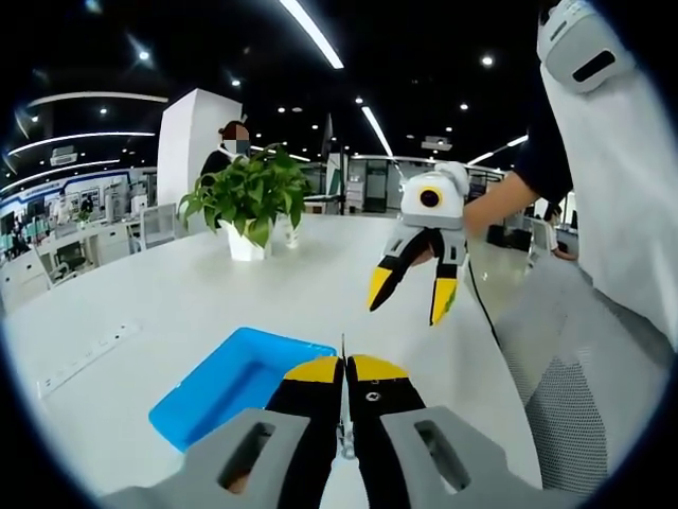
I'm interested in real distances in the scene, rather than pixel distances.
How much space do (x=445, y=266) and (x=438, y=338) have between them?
154 mm

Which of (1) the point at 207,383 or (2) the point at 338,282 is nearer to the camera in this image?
(1) the point at 207,383

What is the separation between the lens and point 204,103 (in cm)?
224.5

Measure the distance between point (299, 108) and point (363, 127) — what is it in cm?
158.5

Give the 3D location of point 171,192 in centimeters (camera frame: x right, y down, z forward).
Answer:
(-255.7, -92.7, 250.3)

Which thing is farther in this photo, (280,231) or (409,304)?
(280,231)

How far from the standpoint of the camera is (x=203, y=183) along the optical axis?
561 mm

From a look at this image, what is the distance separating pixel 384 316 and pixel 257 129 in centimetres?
532.5

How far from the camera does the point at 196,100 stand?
208.4 cm

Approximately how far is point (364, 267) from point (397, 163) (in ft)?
17.48

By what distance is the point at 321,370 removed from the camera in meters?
0.09

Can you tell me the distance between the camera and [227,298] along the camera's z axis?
39.9 cm

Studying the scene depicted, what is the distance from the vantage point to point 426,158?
5.08m

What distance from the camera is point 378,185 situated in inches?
213.87

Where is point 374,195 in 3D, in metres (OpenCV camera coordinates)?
(0.789, -1.500, 5.497)

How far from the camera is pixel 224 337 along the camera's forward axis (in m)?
0.28

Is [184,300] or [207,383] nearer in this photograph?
[207,383]

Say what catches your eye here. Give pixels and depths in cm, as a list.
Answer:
- potted plant (246, 203): 52.3 cm
- container (181, 407): 12.6 cm
